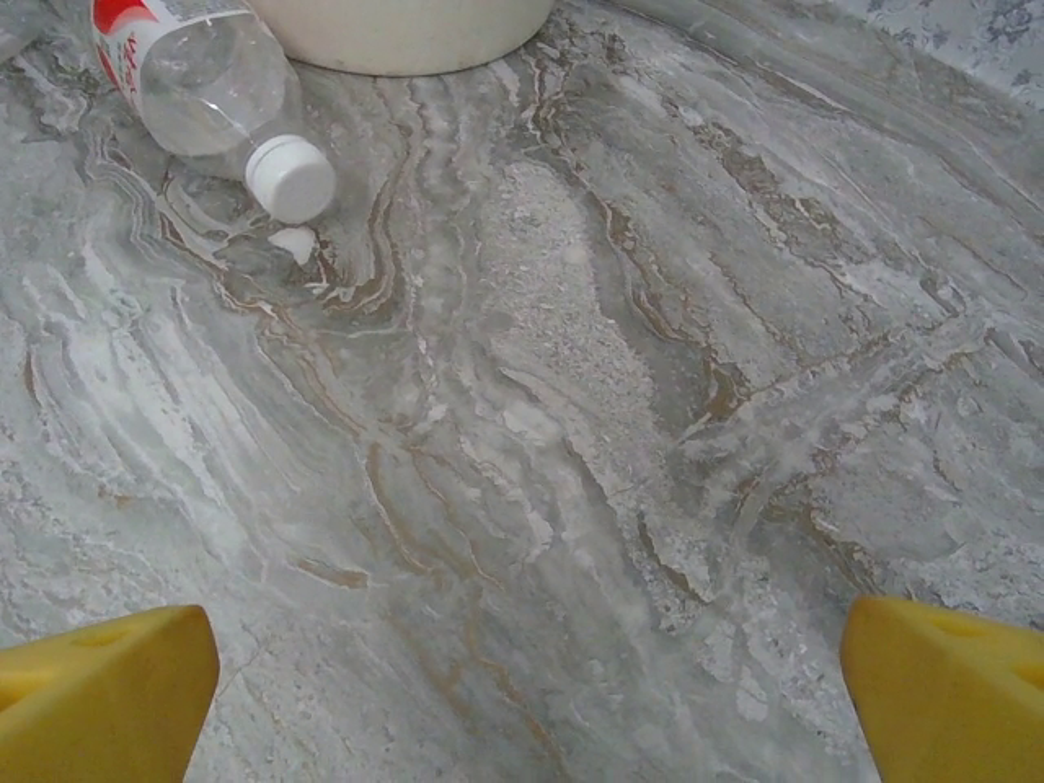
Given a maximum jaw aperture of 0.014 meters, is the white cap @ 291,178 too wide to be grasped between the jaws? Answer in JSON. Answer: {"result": true}
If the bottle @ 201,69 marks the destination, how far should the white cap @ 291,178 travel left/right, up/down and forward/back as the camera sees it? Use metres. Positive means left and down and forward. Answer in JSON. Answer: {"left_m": 0.04, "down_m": -0.05, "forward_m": 0.01}
